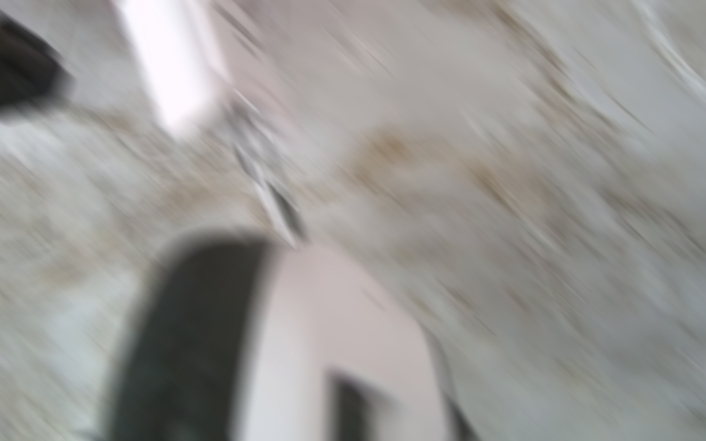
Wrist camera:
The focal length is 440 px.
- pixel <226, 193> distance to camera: 28 cm
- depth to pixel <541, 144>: 28 cm
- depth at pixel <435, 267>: 27 cm
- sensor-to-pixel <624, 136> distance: 28 cm
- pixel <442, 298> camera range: 26 cm
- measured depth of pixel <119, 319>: 27 cm
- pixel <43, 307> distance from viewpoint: 27 cm
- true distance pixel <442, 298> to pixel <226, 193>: 14 cm
